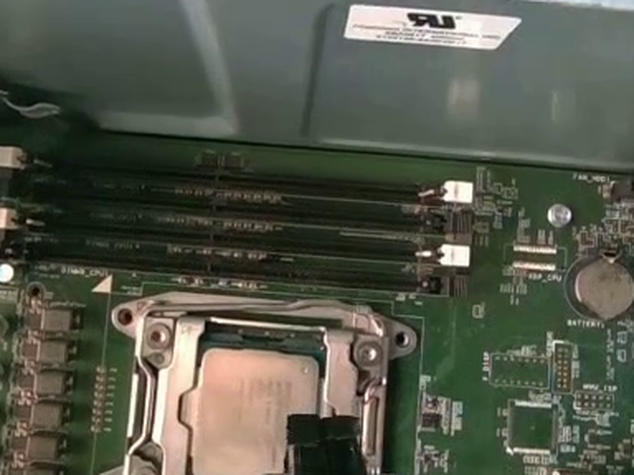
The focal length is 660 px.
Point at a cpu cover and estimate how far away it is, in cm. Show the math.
Location: (156, 390)
Edge pixels: (131, 398), (383, 413)
Size in the image = √((383 - 131)² + (413 - 398)²) = 252 px
True size ≈ 8.3 cm
Depth = focal length · true size / size in the image = 660 · 8.3 / 252 = 21.7 cm
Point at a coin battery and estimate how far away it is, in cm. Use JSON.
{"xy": [601, 282], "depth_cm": 21.8}
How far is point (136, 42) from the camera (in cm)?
14.5
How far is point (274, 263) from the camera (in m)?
0.22
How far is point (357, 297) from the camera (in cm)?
22.3
